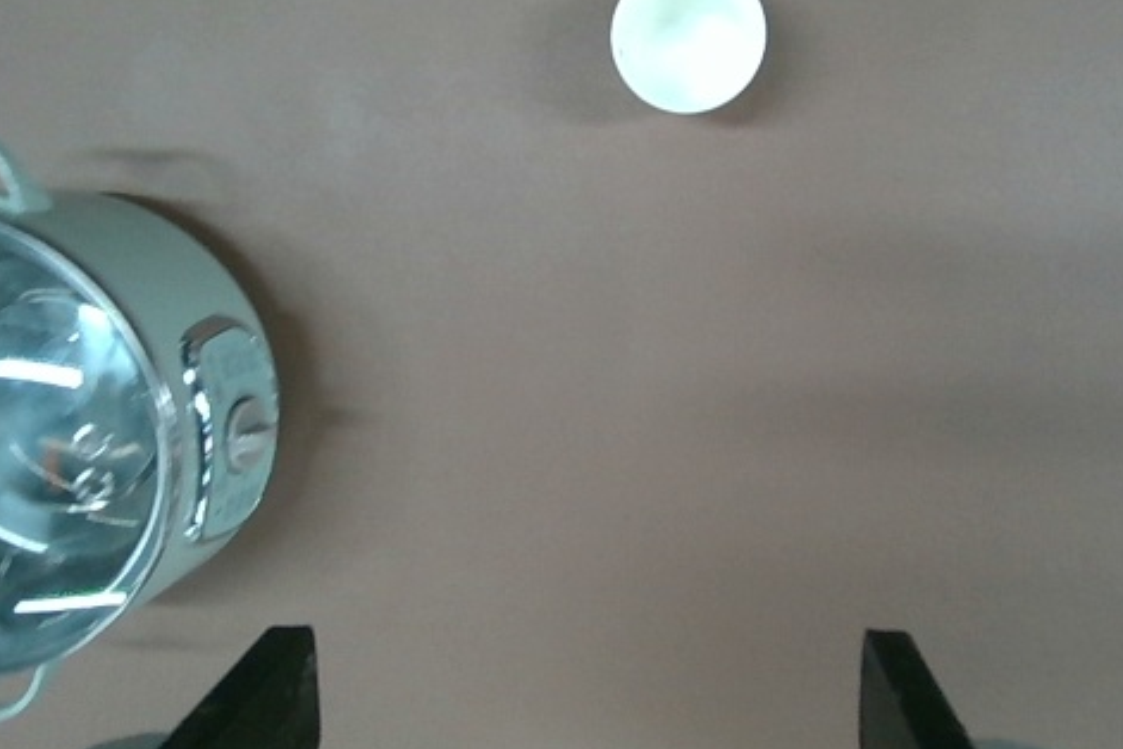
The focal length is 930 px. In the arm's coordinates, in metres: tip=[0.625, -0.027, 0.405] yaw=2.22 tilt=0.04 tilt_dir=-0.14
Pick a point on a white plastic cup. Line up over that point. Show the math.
White plastic cup: pixel (690, 20)
Where the gripper would land: (647, 355)
Error right in the image ≈ 0.028 m
Error up in the image ≈ 0.192 m
Image right, in the arm's axes = (cos(yaw), sin(yaw)) = (cos(2.22), sin(2.22)) = (-0.605, 0.797)
Image up, in the arm's axes = (-sin(yaw), cos(yaw)) = (-0.797, -0.605)
Move = error right × image right + error up × image up = 0.028 × (-0.605, 0.797) + 0.192 × (-0.797, -0.605) = (-0.170, -0.094) m
Goal = tip + move = (0.625, -0.027) + (-0.170, -0.094) = (0.455, -0.121) m
Length of the move = √((-0.170)² + (-0.094)²) = 0.194 m
Lined up to begin with (within 0.02 m)? 0.194 ≥ 0.02, so no
